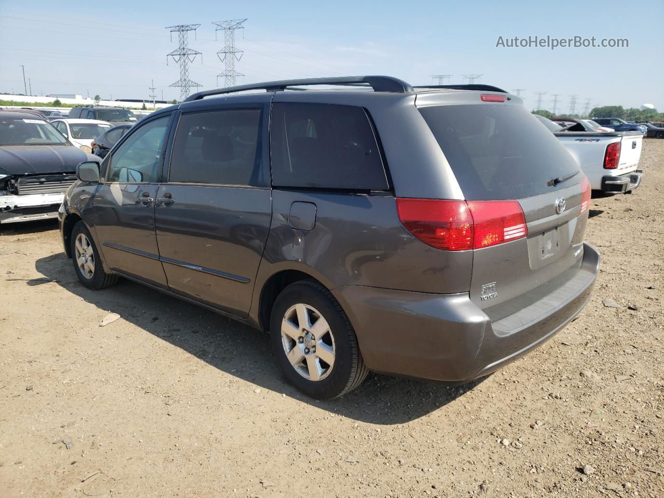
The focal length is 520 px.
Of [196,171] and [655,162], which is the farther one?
[655,162]

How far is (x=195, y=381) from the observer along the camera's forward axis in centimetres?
356

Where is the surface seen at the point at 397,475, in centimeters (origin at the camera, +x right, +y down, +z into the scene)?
(33, 113, 261)

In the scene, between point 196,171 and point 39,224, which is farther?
point 39,224

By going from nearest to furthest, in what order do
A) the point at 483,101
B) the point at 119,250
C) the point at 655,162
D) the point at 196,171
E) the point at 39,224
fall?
1. the point at 483,101
2. the point at 196,171
3. the point at 119,250
4. the point at 39,224
5. the point at 655,162

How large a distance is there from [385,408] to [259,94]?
2272 millimetres

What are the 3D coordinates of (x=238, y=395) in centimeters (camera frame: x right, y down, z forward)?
(-60, 95, 337)

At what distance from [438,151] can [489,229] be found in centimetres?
47

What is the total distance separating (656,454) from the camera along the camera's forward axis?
8.76 feet

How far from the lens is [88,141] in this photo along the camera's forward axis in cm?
1413

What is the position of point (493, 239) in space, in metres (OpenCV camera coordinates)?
(0.82, -0.05, 2.64)

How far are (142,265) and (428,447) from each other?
2.92 m

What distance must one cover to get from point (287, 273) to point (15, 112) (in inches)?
349

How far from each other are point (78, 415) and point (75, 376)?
0.56 m

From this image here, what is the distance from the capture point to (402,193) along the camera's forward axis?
2.69 metres

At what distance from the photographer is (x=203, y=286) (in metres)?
3.92

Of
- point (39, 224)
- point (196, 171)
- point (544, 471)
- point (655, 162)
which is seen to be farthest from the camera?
point (655, 162)

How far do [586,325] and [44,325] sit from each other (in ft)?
15.0

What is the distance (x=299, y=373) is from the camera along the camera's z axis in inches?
131

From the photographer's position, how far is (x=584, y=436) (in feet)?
9.34

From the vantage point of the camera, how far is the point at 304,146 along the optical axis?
3215mm

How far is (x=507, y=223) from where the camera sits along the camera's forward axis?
106 inches

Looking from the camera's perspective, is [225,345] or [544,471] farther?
[225,345]
